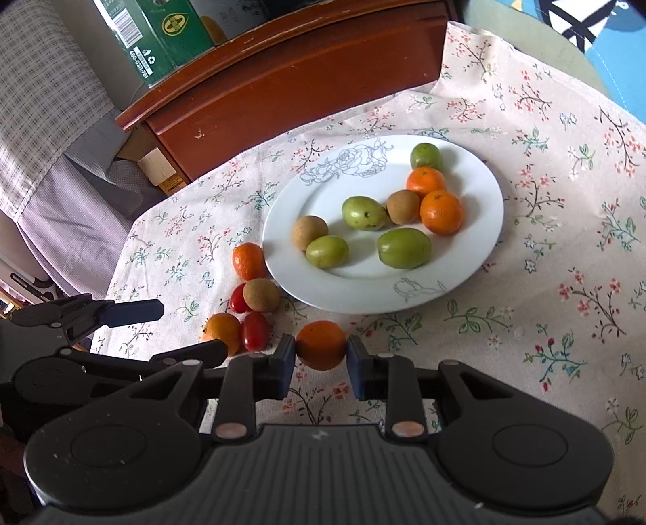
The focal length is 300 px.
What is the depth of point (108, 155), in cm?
48.0
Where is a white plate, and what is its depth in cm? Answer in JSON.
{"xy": [373, 168], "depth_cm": 28.5}
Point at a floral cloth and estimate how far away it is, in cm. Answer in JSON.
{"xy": [550, 316], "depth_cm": 14.7}
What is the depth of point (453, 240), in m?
0.199
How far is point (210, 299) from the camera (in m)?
0.272
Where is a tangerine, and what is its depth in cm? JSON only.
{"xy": [440, 210], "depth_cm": 19.5}
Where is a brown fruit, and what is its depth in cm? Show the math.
Pixel: (402, 204)
Opposite edges: (387, 211), (420, 203)
Span in the image = √((420 - 387)² + (211 - 203)²) = 34 px
Physical span ≈ 2.6 cm
Distance = focal length × physical span / span in the image = 300 × 2.6 / 34 = 22.9 cm
